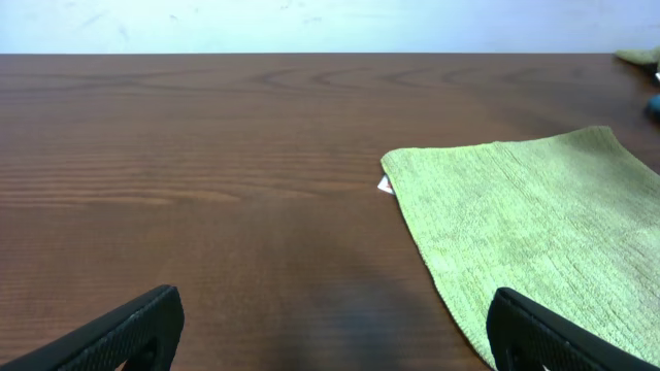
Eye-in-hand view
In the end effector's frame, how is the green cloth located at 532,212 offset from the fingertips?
194 millimetres right, 93 millimetres down and 208 millimetres forward
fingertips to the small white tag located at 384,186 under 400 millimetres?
yes
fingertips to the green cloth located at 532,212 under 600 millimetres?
yes
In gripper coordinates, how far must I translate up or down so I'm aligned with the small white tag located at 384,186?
78 millimetres down
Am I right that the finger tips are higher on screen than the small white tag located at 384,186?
no
